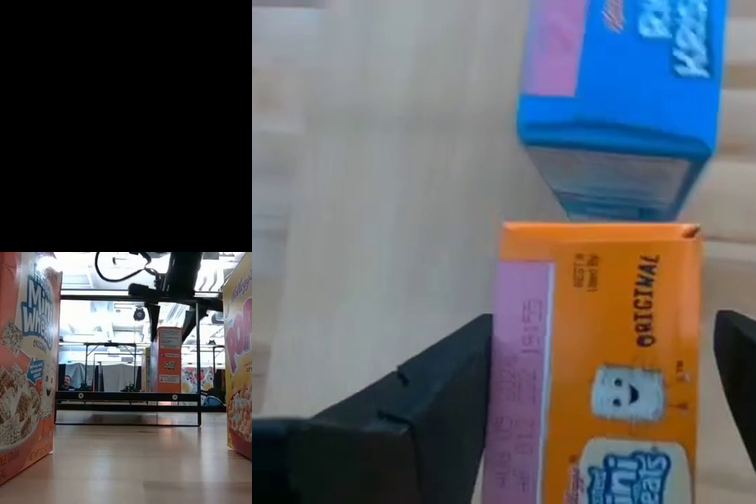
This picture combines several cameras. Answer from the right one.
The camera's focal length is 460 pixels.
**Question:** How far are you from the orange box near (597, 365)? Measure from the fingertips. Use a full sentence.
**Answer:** The Euclidean distance from the gripper fingertips to the orange box near (597, 365) is 2.4 centimeters.

